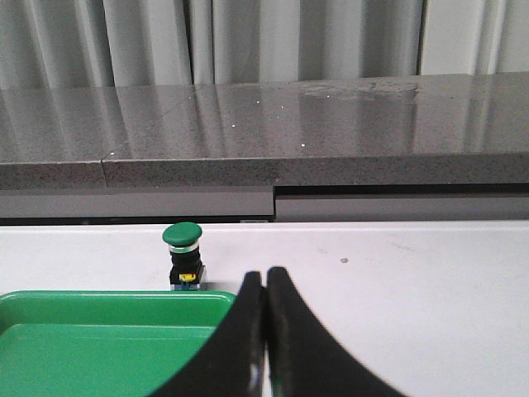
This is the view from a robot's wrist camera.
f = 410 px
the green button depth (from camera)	15.6 inches.
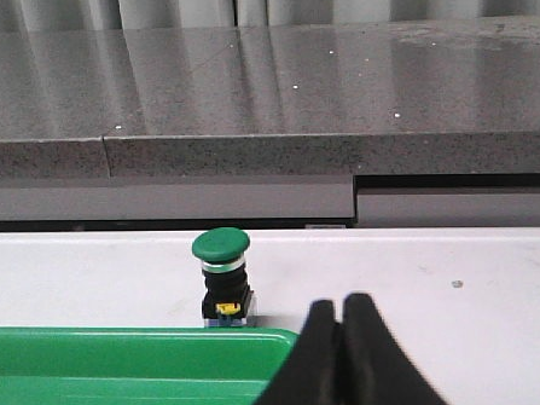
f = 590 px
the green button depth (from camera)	15.4 inches.
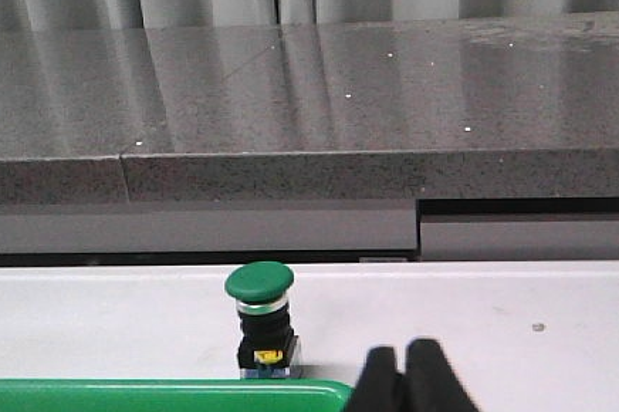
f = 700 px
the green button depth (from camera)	15.5 inches.
